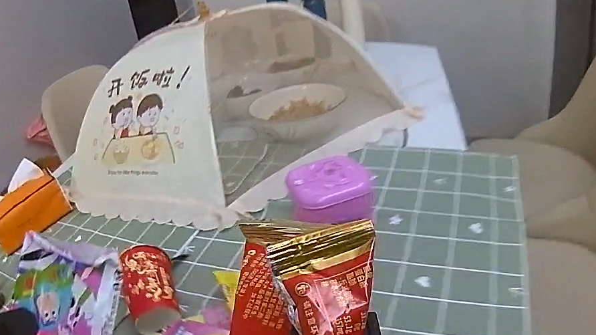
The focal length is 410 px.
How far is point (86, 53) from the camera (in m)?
2.476
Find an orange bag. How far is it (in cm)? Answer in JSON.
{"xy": [36, 204], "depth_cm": 57.6}
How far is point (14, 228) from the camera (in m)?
0.551
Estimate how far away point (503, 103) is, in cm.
198.0
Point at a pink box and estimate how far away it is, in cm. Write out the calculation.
Location: (329, 189)
Opposite edges: (291, 197), (371, 184)
Size in the image = √((371 − 291)² + (197 − 184)²) = 81 px
Real size ≈ 8.3 cm
Distance from the camera = focal length × real size ÷ size in the image = 410 × 8.3 ÷ 81 = 42.0 cm
